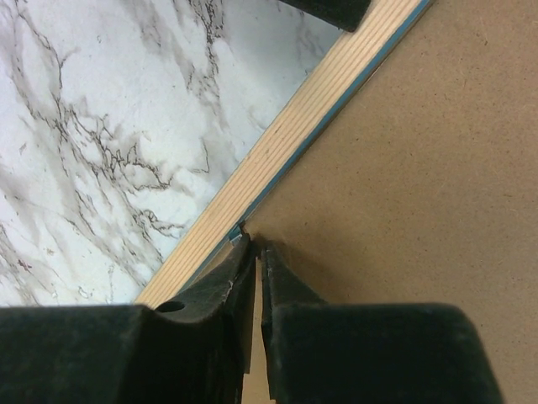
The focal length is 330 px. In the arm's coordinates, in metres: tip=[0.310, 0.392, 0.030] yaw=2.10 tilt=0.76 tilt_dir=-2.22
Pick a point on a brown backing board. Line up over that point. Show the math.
Brown backing board: at (409, 205)
Where the gripper would land: (266, 242)
Offset right in the picture: about 0.062 m
Offset up in the picture: about 0.021 m
Picture right, in the arm's axes = (cos(yaw), sin(yaw)) = (cos(2.10), sin(2.10)) = (-0.505, 0.863)
Picture up, in the arm's axes = (-sin(yaw), cos(yaw)) = (-0.863, -0.505)
Move = offset right * picture right + offset up * picture up = 0.062 * (-0.505, 0.863) + 0.021 * (-0.863, -0.505) = (-0.049, 0.043) m
Target = tip + move = (0.310, 0.392) + (-0.049, 0.043) = (0.261, 0.435) m
Length of the move = sqrt((-0.049)^2 + 0.043^2) = 0.065 m
Lined up already (within 0.02 m)? 0.065 >= 0.02, so no
